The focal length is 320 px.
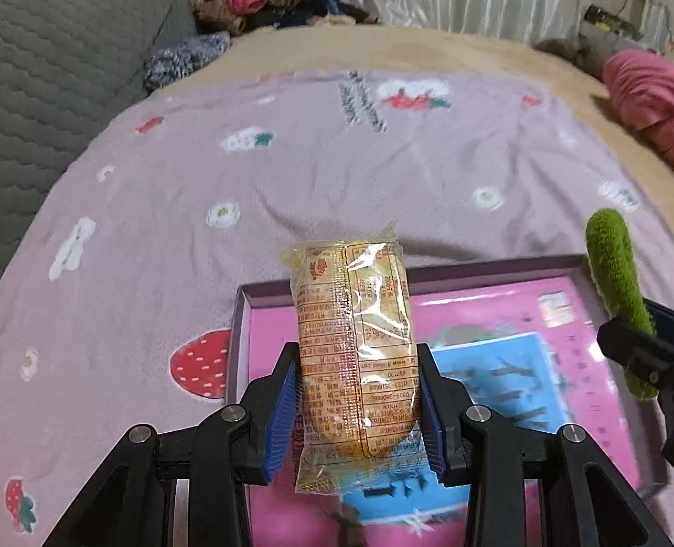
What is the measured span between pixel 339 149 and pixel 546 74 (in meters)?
0.851

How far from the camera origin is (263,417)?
0.076 meters

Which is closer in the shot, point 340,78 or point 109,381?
point 109,381

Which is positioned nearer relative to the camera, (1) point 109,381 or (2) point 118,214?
(1) point 109,381

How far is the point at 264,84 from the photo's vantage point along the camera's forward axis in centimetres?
53.7

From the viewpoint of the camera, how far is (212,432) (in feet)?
0.224

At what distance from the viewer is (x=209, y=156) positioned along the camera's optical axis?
1.233 feet

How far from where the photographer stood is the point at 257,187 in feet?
1.081

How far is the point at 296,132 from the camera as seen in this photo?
398mm

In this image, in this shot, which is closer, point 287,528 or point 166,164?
point 287,528

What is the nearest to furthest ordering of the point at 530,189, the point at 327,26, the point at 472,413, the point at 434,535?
the point at 472,413
the point at 434,535
the point at 530,189
the point at 327,26

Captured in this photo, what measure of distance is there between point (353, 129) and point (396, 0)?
1.948 metres

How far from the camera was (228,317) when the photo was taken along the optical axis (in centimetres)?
24.7

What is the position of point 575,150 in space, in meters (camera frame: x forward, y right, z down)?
(0.378, 0.369, -0.194)

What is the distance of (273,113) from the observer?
17.35 inches

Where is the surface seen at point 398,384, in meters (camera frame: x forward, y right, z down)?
(0.097, 0.019, 0.035)

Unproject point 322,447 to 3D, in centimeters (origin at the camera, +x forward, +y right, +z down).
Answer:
(9.3, -0.5, 5.6)

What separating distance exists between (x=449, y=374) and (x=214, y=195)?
0.287 metres

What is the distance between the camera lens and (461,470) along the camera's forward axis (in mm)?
62

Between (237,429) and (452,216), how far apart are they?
27.3 centimetres

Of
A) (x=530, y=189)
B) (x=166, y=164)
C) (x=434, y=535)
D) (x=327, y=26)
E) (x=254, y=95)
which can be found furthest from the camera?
(x=327, y=26)

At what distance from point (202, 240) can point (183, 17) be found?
1.242m

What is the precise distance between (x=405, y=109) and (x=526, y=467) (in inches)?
19.31
